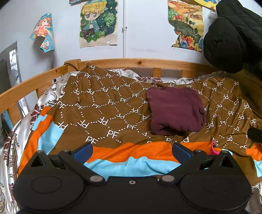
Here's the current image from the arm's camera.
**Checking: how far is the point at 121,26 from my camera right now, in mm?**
Approximately 629 millimetres

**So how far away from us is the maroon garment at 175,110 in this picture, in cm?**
Approximately 40.9 centimetres

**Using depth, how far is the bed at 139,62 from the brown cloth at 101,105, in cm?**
Approximately 38.2 centimetres

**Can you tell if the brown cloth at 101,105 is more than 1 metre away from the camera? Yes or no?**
No

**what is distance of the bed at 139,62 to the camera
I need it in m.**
Approximately 0.687 metres

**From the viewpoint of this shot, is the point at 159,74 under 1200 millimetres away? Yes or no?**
Yes

